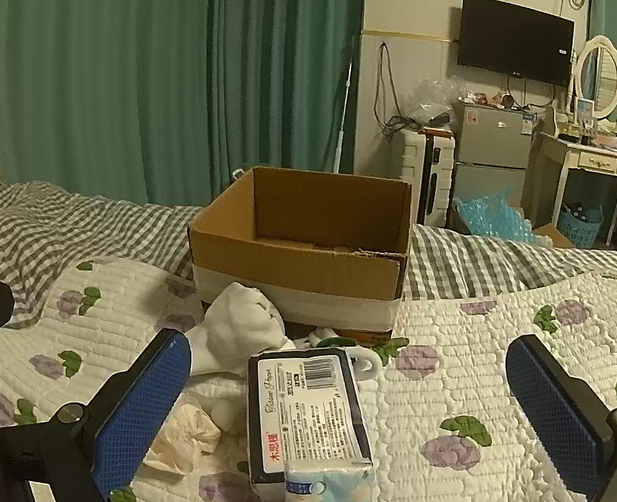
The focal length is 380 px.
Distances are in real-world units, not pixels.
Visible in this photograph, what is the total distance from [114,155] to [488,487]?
61.42 inches

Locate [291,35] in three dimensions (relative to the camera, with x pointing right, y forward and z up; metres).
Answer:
(-0.125, 1.953, 1.239)

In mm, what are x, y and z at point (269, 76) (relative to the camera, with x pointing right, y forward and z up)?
(-250, 2071, 1017)

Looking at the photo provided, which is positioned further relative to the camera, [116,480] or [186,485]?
[186,485]

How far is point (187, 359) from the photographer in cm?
10.7

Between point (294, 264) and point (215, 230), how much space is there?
0.128 metres

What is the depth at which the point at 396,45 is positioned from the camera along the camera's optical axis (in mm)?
1859

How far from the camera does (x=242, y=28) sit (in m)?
1.960

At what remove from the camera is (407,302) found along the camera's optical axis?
44.4cm

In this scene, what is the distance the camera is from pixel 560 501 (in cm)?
19.9

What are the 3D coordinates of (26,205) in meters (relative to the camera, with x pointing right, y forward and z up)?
(-0.579, 0.614, 0.079)

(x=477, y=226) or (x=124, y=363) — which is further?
(x=477, y=226)

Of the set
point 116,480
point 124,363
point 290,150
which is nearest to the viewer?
point 116,480

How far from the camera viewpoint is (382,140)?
209.9cm

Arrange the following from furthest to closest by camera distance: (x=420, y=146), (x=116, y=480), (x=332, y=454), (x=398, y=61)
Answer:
(x=398, y=61) → (x=420, y=146) → (x=332, y=454) → (x=116, y=480)

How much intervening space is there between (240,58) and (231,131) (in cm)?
45.2

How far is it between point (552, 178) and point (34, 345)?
2.216 metres

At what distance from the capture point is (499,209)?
4.842 feet

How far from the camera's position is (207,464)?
0.878ft

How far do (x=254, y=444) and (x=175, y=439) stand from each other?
5.6 cm

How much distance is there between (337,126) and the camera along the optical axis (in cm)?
214.2

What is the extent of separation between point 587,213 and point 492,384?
2031 millimetres

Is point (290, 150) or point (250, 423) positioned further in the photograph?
point (290, 150)
